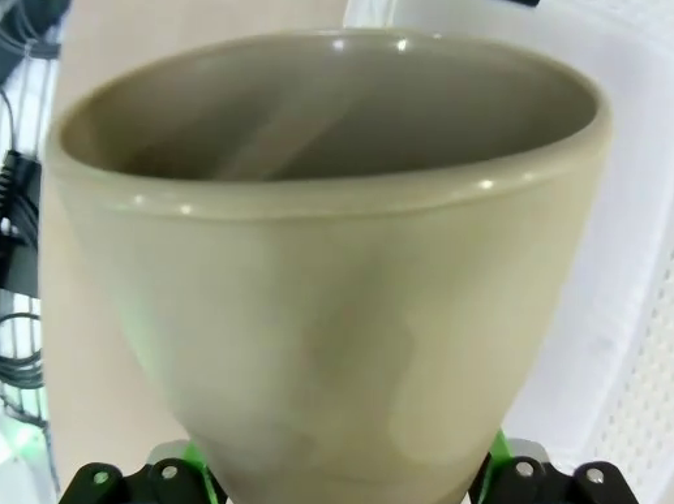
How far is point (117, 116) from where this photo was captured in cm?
8.8

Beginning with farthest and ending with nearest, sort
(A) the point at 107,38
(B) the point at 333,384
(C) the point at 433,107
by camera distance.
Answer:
(A) the point at 107,38, (C) the point at 433,107, (B) the point at 333,384

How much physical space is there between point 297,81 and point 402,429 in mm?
85

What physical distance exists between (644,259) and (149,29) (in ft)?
1.024

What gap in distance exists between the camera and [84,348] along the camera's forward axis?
27.3cm

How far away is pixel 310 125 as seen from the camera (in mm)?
119

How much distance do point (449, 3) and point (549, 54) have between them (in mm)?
59

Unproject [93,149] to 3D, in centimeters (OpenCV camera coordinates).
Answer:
(-4.6, -2.0, 8.0)

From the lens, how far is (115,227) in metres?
0.051

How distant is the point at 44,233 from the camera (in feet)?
0.856

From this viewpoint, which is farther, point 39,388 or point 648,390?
point 39,388

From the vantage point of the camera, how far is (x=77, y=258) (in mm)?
262

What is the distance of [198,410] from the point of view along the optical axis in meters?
0.071

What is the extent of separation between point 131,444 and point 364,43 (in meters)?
0.292

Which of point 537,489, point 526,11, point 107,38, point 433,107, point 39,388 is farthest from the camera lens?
point 39,388

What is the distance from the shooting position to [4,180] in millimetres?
371

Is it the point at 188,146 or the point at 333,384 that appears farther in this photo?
the point at 188,146

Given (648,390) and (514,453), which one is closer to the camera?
(514,453)

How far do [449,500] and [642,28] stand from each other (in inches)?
9.99

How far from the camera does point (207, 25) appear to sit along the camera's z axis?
0.759ft

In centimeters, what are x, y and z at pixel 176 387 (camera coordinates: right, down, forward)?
(-2.5, 2.1, 6.9)

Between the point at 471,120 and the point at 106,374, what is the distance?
27.1cm

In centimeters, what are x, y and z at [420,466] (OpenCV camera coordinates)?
(1.5, 3.8, 7.7)
